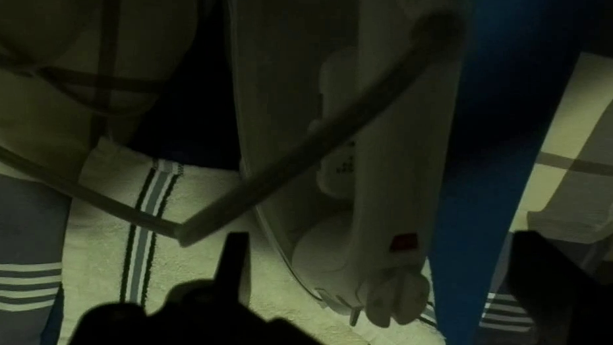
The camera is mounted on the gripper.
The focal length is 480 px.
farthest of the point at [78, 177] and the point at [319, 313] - The point at [319, 313]
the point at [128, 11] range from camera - 26 cm
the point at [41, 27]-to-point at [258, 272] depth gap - 8 cm
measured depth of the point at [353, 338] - 40 cm
